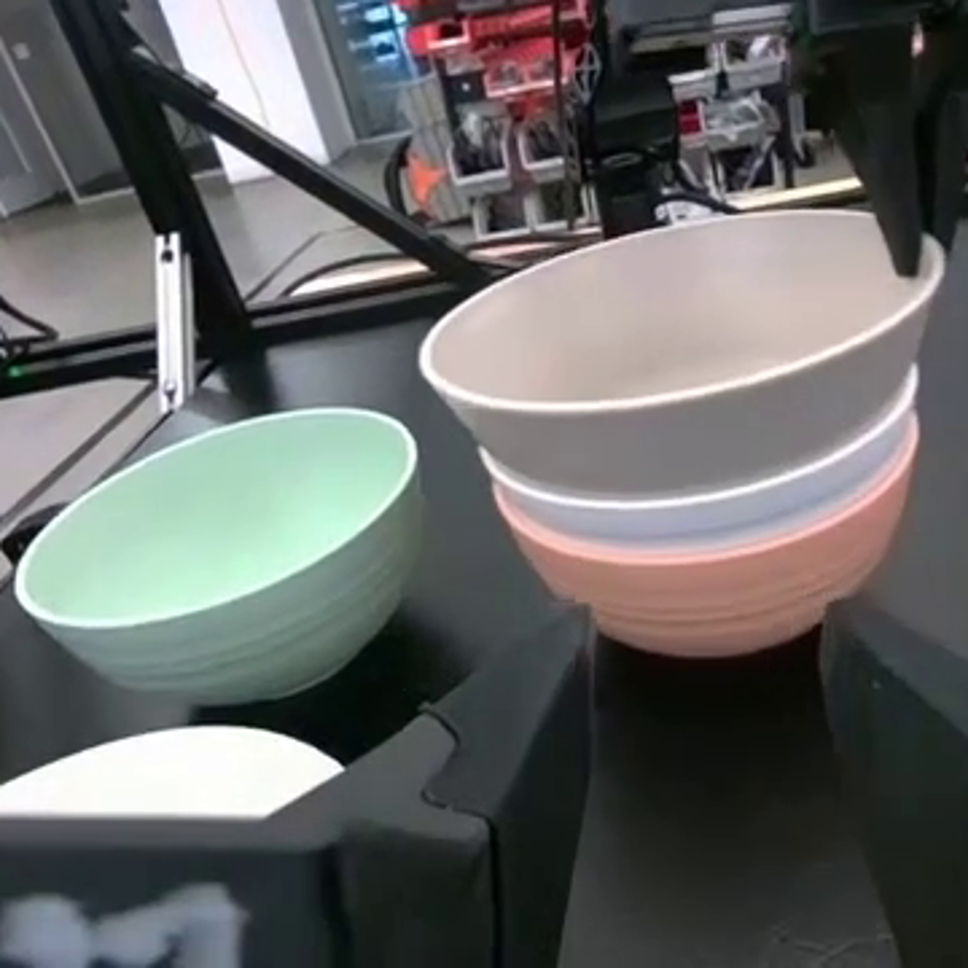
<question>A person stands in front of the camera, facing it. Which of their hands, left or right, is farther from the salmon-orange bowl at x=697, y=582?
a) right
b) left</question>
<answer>a</answer>
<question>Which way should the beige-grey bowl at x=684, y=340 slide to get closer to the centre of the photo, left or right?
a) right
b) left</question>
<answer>b</answer>
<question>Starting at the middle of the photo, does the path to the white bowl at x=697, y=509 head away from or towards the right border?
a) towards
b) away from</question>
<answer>a</answer>
